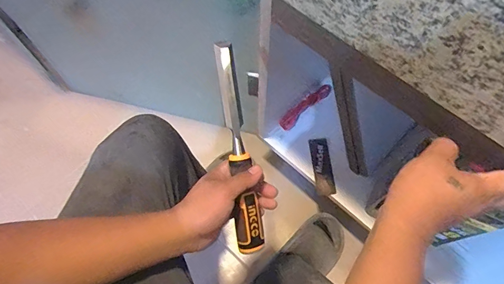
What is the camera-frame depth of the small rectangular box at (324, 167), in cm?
85.9
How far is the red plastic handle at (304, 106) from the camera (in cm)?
90.1
